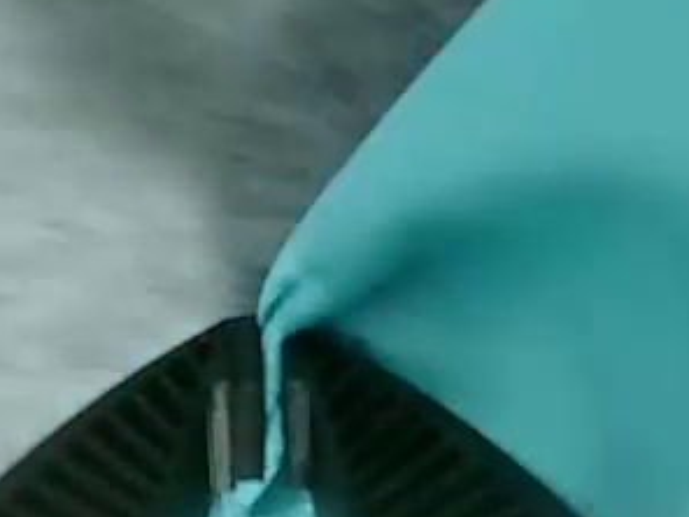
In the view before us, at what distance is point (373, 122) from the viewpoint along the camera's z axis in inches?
5.26

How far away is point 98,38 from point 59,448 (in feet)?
0.169

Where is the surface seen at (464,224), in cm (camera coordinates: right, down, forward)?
(1.5, -0.4, 13.0)

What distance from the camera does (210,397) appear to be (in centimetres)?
11.7

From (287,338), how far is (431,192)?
0.085 ft

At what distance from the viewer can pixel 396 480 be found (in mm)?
104

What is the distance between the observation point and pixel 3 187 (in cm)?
13.8

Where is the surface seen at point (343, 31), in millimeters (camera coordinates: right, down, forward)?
(0, -28, 129)

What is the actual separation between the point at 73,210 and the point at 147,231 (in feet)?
0.034

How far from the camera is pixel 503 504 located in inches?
3.89

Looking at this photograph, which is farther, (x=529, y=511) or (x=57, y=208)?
(x=57, y=208)

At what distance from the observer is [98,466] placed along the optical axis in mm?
104

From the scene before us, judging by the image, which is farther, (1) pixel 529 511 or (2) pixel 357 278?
(2) pixel 357 278

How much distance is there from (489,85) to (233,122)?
0.033m

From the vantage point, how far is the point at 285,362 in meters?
0.129

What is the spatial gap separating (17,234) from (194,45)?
0.037 meters

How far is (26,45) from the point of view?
0.422ft

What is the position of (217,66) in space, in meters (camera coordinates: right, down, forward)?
(-0.016, -0.024, 0.131)

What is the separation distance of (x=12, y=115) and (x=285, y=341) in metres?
0.045

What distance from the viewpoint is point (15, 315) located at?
0.148m
